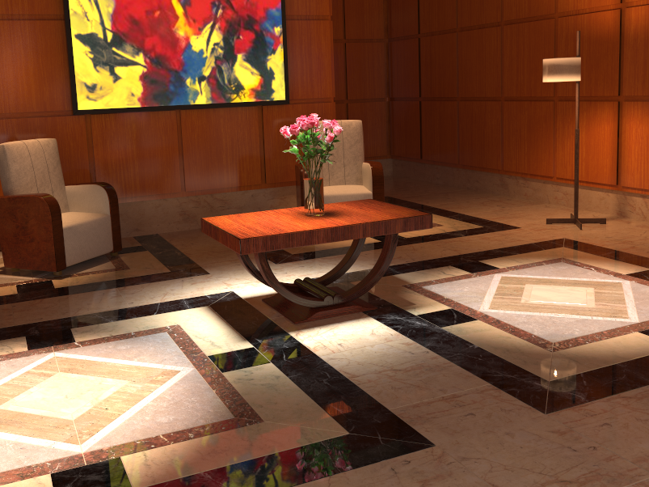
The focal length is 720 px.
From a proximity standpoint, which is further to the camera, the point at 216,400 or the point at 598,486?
the point at 216,400

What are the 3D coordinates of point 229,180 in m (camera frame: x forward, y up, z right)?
(6.77, 0.60, -0.91)

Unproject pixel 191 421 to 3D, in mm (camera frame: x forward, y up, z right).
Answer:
(2872, -698, -527)

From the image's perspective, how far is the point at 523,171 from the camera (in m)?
7.59

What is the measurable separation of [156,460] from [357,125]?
4514 mm

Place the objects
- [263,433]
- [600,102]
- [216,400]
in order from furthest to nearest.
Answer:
[600,102] → [216,400] → [263,433]

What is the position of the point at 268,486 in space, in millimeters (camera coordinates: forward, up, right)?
(2397, -791, -183)

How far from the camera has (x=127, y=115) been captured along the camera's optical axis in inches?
246

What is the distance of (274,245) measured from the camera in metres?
3.72

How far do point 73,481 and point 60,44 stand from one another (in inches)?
176

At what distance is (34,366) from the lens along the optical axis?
350 cm

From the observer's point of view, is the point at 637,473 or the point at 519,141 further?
the point at 519,141

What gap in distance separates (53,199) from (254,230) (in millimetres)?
2020

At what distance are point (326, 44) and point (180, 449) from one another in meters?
5.10

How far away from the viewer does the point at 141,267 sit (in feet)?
17.6

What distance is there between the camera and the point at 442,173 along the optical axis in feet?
29.6

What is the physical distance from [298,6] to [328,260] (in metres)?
2.80

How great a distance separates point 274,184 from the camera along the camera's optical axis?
22.9 feet

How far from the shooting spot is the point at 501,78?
771 centimetres

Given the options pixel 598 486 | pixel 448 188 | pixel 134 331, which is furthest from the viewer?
pixel 448 188

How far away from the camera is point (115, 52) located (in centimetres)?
604

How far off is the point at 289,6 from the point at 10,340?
4.21m

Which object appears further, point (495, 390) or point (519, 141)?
point (519, 141)
